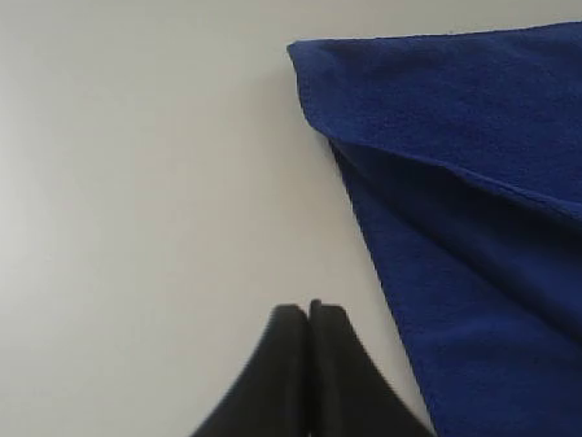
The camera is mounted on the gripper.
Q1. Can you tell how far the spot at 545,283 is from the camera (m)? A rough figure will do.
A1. 0.28

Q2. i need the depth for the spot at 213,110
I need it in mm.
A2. 349

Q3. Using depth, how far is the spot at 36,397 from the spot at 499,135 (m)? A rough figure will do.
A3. 0.25

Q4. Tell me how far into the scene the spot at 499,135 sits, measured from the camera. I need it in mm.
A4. 338

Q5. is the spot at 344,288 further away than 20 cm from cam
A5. Yes

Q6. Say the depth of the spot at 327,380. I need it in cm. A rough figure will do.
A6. 9

